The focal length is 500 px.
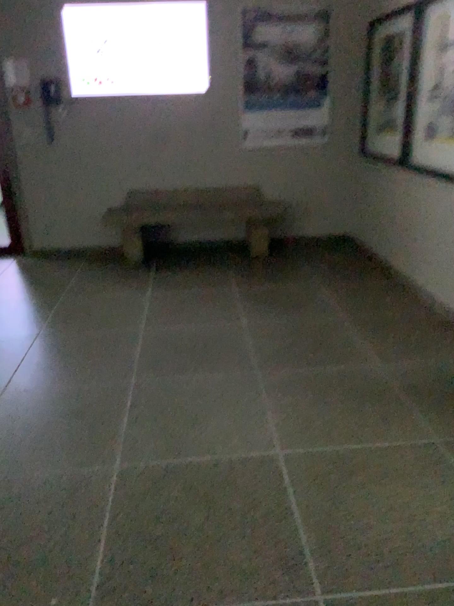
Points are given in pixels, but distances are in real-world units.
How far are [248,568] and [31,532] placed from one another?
771 mm

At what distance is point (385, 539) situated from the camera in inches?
65.4

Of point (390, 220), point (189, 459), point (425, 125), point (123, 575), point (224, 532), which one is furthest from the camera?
point (390, 220)

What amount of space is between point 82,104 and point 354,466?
4.05 m

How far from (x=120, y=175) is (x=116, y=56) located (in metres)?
1.04

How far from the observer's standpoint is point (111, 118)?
4.71 m

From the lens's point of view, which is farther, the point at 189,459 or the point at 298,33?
the point at 298,33

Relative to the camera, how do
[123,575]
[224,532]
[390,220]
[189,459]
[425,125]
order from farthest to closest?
[390,220] > [425,125] > [189,459] > [224,532] > [123,575]

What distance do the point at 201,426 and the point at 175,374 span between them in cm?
49

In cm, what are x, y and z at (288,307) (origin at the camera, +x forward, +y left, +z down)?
(349, -43, 8)

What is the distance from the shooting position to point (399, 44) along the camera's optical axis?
3.93m

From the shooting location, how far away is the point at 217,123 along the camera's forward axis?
4.78 m

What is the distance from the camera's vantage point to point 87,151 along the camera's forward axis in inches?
188

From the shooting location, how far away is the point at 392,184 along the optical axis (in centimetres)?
423

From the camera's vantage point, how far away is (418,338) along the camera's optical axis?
2992mm

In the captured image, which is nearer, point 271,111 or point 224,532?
point 224,532

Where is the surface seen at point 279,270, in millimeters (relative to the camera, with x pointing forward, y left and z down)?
(4242, -448, -224)

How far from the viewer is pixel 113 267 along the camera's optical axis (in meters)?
4.41

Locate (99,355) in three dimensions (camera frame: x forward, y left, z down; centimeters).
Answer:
(293, 74, 34)

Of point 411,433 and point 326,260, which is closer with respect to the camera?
point 411,433

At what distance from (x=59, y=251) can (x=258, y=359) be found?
9.49 ft

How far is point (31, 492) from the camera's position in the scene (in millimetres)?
1935

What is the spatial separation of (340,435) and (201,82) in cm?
361
